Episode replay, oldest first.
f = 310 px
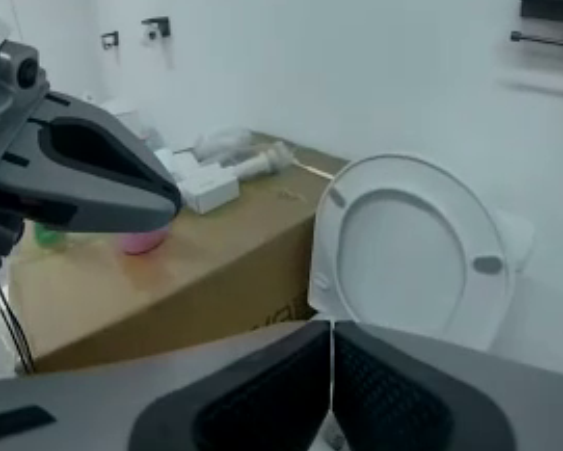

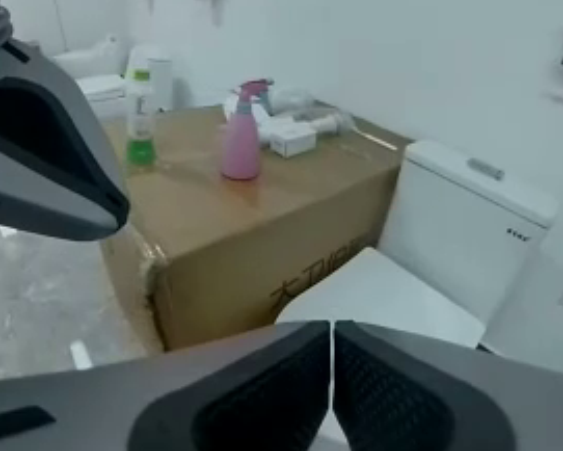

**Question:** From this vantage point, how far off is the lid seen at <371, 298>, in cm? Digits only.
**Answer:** 70.6

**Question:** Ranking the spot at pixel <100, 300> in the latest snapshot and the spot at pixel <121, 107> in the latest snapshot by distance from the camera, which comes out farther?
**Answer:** spot at pixel <121, 107> in the latest snapshot

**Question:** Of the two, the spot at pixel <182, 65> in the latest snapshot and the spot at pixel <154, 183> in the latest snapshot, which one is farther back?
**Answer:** spot at pixel <182, 65> in the latest snapshot

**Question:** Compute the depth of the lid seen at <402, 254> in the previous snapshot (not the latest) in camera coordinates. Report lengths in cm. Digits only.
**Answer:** 51.5

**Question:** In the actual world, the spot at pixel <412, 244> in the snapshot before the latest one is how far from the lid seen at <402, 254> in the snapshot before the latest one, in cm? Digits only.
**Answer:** 3.4

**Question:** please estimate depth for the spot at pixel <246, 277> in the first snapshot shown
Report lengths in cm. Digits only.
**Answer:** 58.7

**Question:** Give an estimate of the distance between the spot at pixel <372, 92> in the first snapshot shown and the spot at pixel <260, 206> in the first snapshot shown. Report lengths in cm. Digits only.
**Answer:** 39.0

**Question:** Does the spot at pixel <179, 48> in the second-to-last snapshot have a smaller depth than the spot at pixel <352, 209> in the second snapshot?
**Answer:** Nope

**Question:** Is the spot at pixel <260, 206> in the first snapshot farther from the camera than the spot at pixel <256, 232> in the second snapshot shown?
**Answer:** Yep

